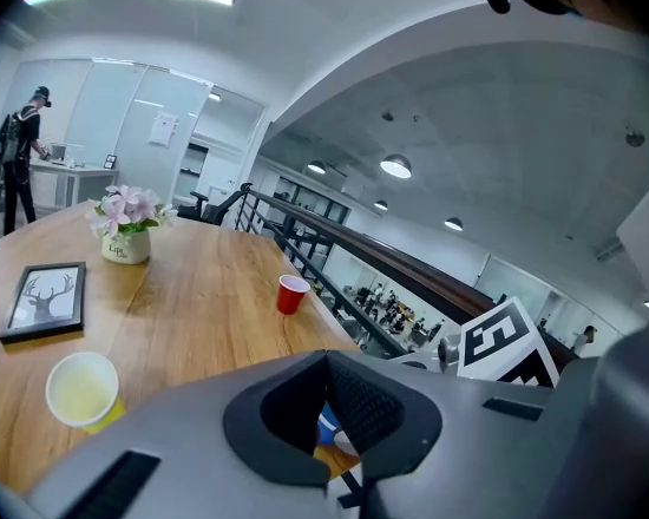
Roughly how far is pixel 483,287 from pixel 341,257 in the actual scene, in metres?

5.06 metres

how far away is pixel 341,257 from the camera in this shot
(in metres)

6.71 metres

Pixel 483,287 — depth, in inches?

184 inches

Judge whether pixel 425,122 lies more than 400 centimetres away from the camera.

No

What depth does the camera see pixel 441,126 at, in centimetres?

243 centimetres

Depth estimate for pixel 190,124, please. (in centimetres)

191 centimetres

